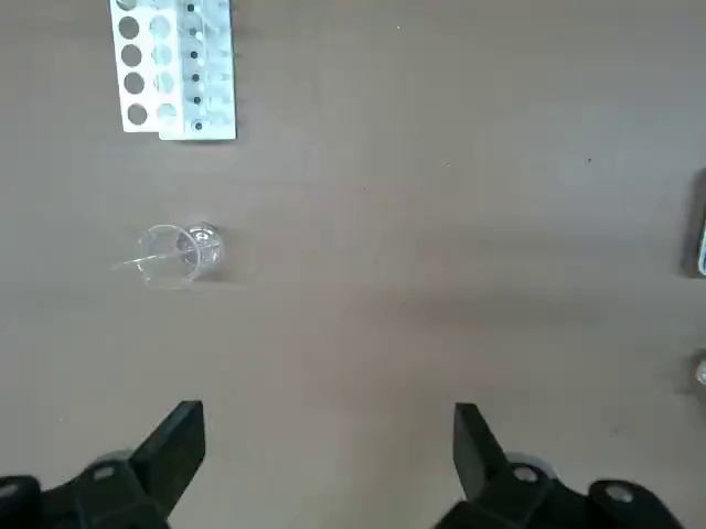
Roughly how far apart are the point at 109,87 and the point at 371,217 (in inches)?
15.22

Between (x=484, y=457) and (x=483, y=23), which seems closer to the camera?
(x=484, y=457)

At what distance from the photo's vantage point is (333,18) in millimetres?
539

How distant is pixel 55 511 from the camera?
0.094 meters

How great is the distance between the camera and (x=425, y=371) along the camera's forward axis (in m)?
0.622

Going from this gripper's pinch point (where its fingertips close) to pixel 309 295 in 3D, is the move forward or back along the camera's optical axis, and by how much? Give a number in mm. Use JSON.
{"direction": "forward", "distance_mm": 449}

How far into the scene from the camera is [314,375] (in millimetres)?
627

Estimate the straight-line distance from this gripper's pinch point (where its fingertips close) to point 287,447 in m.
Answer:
0.549

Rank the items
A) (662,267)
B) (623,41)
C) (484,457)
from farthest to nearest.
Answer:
(662,267) → (623,41) → (484,457)

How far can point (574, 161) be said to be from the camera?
1.848 ft

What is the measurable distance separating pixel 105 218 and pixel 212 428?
343mm

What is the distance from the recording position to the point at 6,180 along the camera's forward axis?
0.586 metres

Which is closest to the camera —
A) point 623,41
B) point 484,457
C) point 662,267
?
point 484,457

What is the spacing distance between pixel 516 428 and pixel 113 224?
653mm

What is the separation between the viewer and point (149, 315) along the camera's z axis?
617 mm

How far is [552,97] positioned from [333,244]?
0.343 metres

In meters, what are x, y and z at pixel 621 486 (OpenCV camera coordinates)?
(0.057, 0.046, 0.090)

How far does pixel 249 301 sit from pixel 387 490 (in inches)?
14.25

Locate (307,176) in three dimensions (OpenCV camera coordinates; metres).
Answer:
(-0.064, -0.126, 0.575)

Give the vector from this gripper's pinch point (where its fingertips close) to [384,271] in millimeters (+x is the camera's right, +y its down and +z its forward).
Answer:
(49, -49, 440)

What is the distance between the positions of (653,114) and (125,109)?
64.8 centimetres

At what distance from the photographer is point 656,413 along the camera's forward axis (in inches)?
24.62

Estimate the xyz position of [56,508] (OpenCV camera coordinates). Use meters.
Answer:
(-0.066, 0.053, 0.094)

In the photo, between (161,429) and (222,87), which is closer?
(161,429)

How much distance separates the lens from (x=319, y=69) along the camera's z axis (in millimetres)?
550

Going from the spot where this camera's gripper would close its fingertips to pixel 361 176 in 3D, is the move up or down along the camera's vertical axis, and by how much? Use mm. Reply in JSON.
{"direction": "up", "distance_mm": 176}

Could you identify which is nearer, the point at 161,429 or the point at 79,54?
the point at 161,429
